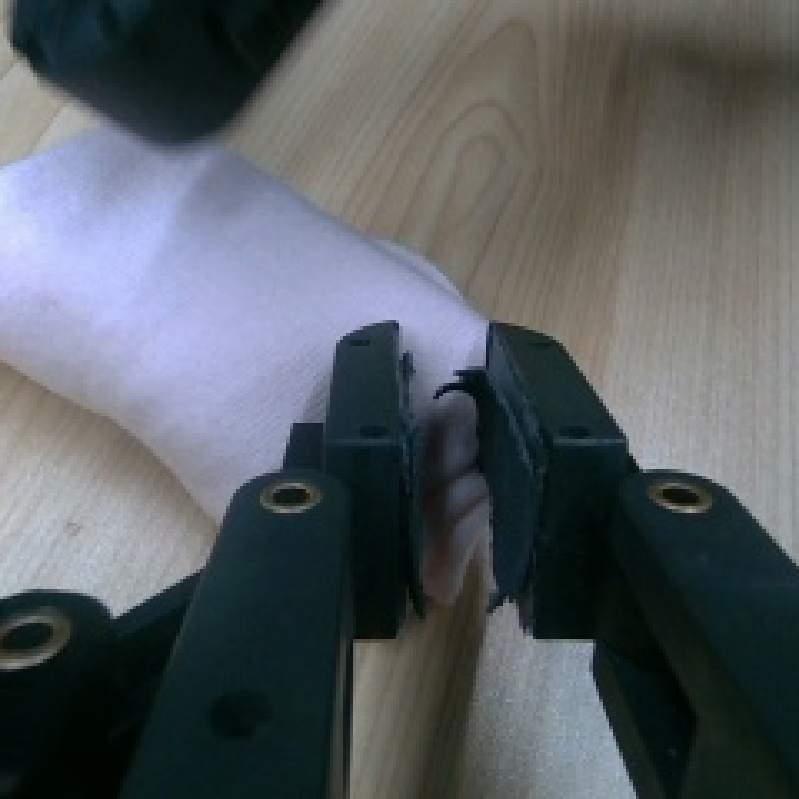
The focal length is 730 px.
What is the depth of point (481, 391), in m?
0.10
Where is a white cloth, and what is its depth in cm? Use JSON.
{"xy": [124, 267], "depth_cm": 9.8}
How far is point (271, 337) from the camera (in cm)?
9.7
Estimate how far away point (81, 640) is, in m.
0.06
